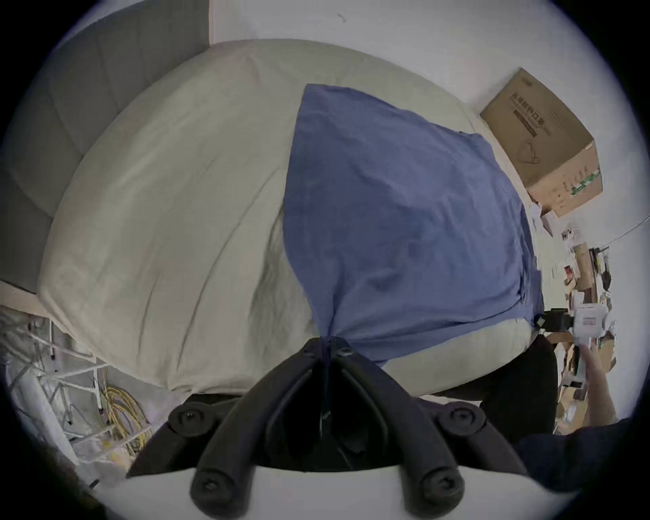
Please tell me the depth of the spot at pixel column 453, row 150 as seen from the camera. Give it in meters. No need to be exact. Approx. 0.34 meters
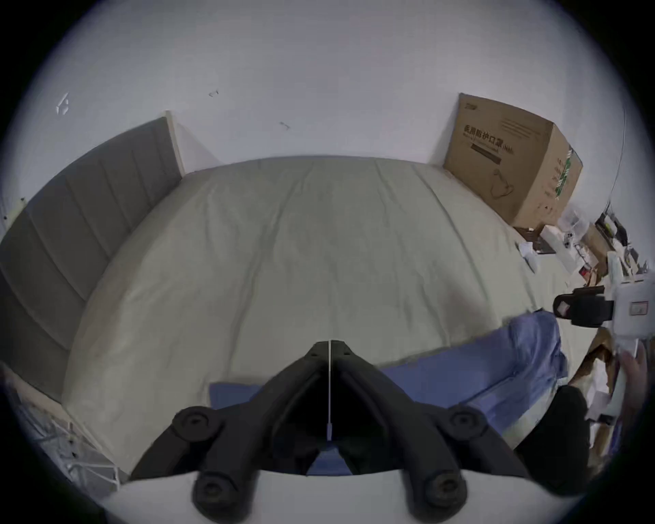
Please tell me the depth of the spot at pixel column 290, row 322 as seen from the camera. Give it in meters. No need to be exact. Approx. 0.28 meters
